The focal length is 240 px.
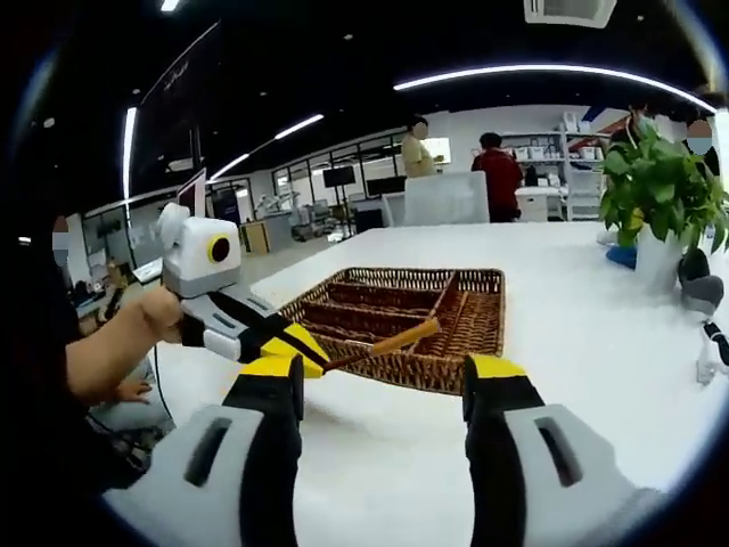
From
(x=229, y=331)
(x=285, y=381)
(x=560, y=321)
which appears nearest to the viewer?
(x=285, y=381)

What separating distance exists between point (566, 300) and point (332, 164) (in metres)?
5.671

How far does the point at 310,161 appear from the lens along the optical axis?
5.401 meters

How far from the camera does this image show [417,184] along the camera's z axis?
1239mm

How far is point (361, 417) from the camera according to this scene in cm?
21.7

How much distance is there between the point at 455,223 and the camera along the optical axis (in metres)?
1.169

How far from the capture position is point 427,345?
0.301m

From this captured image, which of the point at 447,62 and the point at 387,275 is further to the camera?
the point at 447,62

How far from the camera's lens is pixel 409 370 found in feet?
0.812

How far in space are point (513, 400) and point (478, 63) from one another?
4.080 meters

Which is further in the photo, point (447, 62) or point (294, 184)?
point (294, 184)

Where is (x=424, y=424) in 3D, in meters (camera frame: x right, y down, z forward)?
(0.047, 0.169, 0.196)

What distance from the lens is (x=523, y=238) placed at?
769mm

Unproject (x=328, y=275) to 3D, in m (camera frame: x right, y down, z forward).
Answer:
(-0.142, 0.056, 0.697)

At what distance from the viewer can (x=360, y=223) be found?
168.54 inches

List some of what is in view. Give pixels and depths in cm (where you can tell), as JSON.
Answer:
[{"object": "potted plant", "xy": [655, 195]}, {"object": "wicker basket", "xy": [456, 343], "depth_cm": 31.1}, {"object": "handle", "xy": [392, 341]}]

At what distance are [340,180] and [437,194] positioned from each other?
3205mm

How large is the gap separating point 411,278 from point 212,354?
1.410 feet
